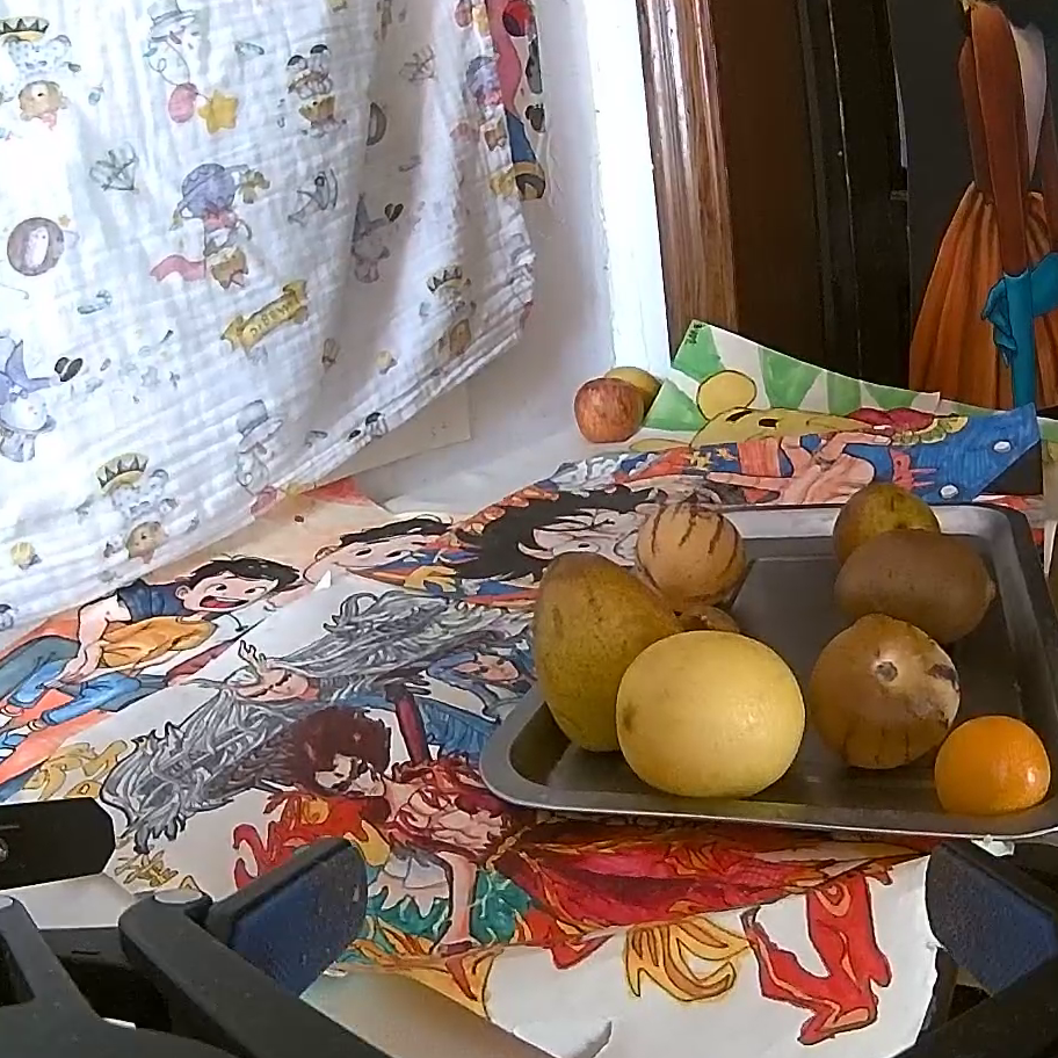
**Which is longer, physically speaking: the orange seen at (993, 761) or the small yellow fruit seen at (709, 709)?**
The small yellow fruit

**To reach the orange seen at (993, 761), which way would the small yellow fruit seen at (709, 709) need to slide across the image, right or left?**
Right

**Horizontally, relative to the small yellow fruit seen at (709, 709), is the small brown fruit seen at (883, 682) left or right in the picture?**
Right

